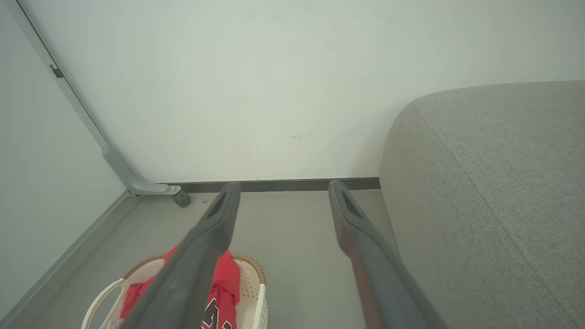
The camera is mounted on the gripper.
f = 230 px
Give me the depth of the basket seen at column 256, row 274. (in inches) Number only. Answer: 16.1
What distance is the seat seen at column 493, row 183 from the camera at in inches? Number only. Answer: 9.4
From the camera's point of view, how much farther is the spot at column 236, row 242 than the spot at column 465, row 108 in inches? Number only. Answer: 11.1
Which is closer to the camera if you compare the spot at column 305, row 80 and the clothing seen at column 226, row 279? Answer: clothing seen at column 226, row 279
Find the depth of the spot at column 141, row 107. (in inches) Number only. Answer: 25.1
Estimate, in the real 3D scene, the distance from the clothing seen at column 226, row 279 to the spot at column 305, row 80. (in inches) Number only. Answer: 18.7
